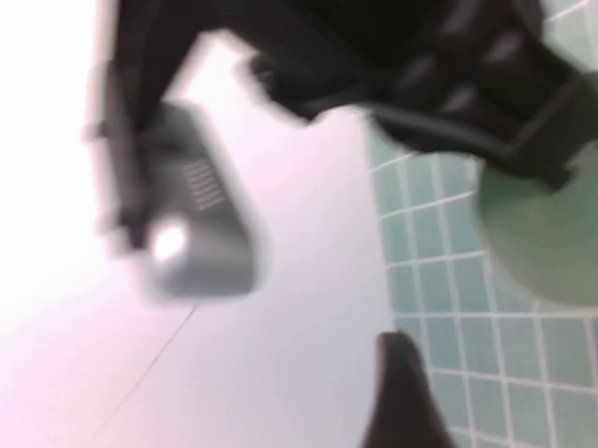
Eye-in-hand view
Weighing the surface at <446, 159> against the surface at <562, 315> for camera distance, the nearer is the surface at <562, 315>.
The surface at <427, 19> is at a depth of 135 mm.
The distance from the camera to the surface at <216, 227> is 126 mm.
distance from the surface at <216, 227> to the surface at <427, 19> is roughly 71 mm
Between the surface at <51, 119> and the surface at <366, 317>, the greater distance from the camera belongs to the surface at <366, 317>.
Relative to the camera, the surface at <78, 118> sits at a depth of 436 mm.
